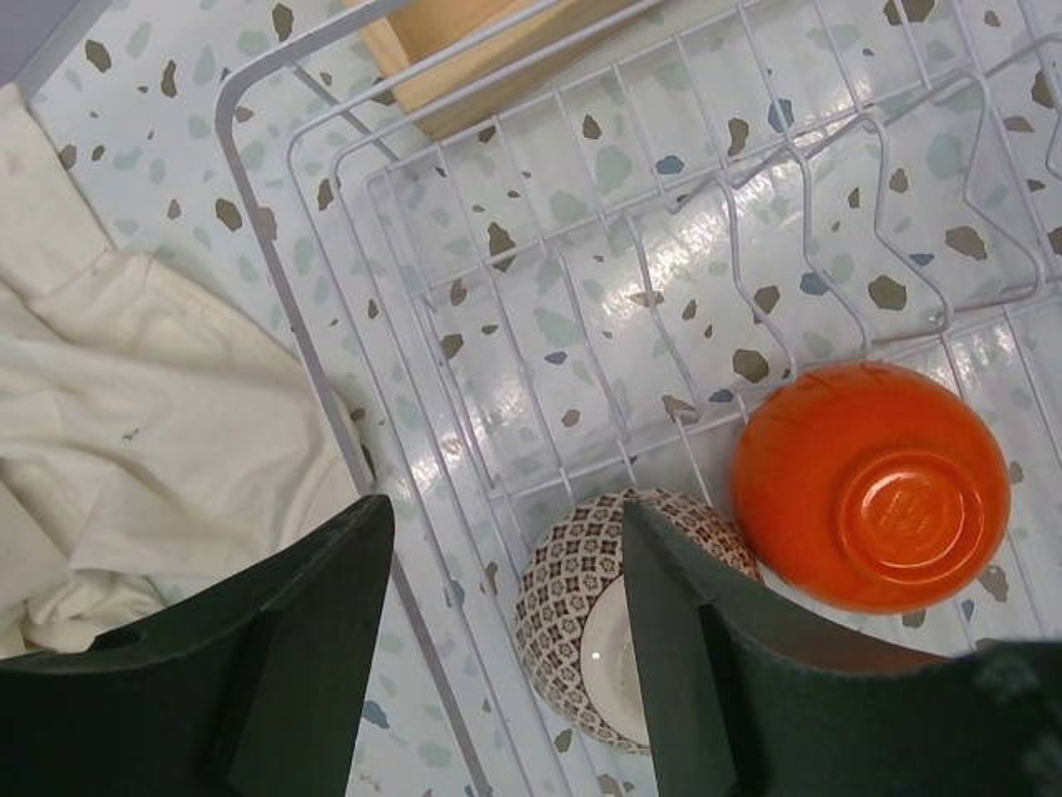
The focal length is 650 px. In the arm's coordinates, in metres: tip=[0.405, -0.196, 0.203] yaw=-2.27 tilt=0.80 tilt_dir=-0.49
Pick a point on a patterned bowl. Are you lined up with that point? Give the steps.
Patterned bowl: pixel (573, 626)
Going straight down, the gripper lands at: (595, 429)
Gap right in the image ≈ 0.003 m
Gap up in the image ≈ -0.068 m
Image right, in the arm's axes = (cos(yaw), sin(yaw)) = (cos(-2.27), sin(-2.27)) = (-0.644, -0.765)
Image up, in the arm's axes = (-sin(yaw), cos(yaw)) = (0.765, -0.644)
Move = gap right × image right + gap up × image up = 0.003 × (-0.644, -0.765) + (-0.068) × (0.765, -0.644) = (-0.054, 0.041) m
Goal = tip + move = (0.405, -0.196) + (-0.054, 0.041) = (0.351, -0.155) m
Distance to move = √((-0.054)² + 0.041²) = 0.068 m
Lined up (within 0.02 m)? 0.068 ≥ 0.02, so no
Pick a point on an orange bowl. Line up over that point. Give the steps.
Orange bowl: pixel (872, 485)
Going straight down, the gripper lands at: (595, 429)
Gap right in the image ≈ 0.111 m
Gap up in the image ≈ -0.010 m
Image right, in the arm's axes = (cos(yaw), sin(yaw)) = (cos(-2.27), sin(-2.27)) = (-0.644, -0.765)
Image up, in the arm's axes = (-sin(yaw), cos(yaw)) = (0.765, -0.644)
Move = gap right × image right + gap up × image up = 0.111 × (-0.644, -0.765) + (-0.010) × (0.765, -0.644) = (-0.079, -0.078) m
Goal = tip + move = (0.405, -0.196) + (-0.079, -0.078) = (0.326, -0.274) m
Distance to move = √((-0.079)² + (-0.078)²) = 0.111 m
Lined up before the move (within 0.02 m)? 0.111 ≥ 0.02, so no
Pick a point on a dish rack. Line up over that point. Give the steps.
Dish rack: pixel (775, 191)
Going straight down, the gripper lands at: (595, 429)
Gap right in the image ≈ 0.085 m
Gap up in the image ≈ 0.116 m
Image right, in the arm's axes = (cos(yaw), sin(yaw)) = (cos(-2.27), sin(-2.27)) = (-0.644, -0.765)
Image up, in the arm's axes = (-sin(yaw), cos(yaw)) = (0.765, -0.644)
Move = gap right × image right + gap up × image up = 0.085 × (-0.644, -0.765) + 0.116 × (0.765, -0.644) = (0.034, -0.140) m
Goal = tip + move = (0.405, -0.196) + (0.034, -0.140) = (0.439, -0.336) m
Distance to move = √(0.034² + (-0.140)²) = 0.144 m
Lined up before the move (within 0.02 m)? 0.144 ≥ 0.02, so no
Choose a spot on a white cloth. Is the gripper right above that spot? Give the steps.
White cloth: pixel (168, 452)
Going straight down, the gripper lands at: (595, 429)
Gap right in the image ≈ -0.216 m
Gap up in the image ≈ -0.015 m
Image right, in the arm's axes = (cos(yaw), sin(yaw)) = (cos(-2.27), sin(-2.27)) = (-0.644, -0.765)
Image up, in the arm's axes = (-sin(yaw), cos(yaw)) = (0.765, -0.644)
Move = gap right × image right + gap up × image up = -0.216 × (-0.644, -0.765) + (-0.015) × (0.765, -0.644) = (0.128, 0.175) m
Goal = tip + move = (0.405, -0.196) + (0.128, 0.175) = (0.533, -0.021) m
Distance to move = √(0.128² + 0.175²) = 0.217 m
Lined up (within 0.02 m)? 0.217 ≥ 0.02, so no
